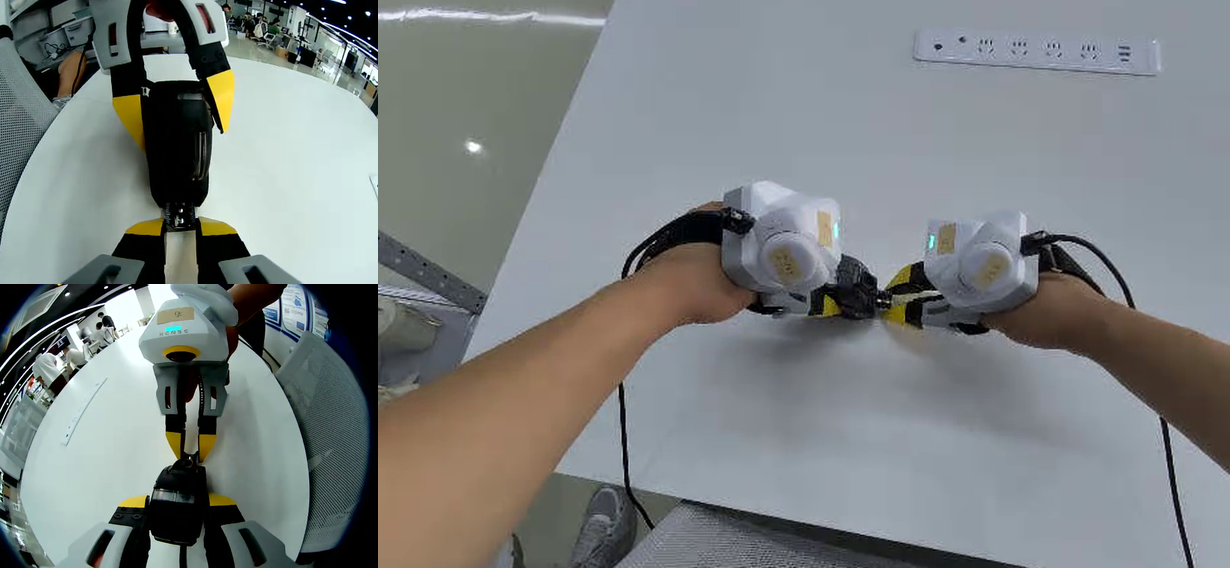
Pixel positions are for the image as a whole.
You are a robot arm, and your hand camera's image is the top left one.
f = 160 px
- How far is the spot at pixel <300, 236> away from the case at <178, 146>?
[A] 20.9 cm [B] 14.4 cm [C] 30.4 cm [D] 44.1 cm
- [B]
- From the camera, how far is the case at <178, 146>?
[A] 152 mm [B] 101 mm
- [B]
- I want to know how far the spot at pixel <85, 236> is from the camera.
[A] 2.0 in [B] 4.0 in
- [B]
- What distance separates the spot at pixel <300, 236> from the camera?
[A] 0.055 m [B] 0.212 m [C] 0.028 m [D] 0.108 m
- [D]
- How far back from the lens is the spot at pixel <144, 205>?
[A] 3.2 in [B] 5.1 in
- [B]
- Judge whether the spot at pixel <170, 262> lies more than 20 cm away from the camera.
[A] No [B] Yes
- [A]
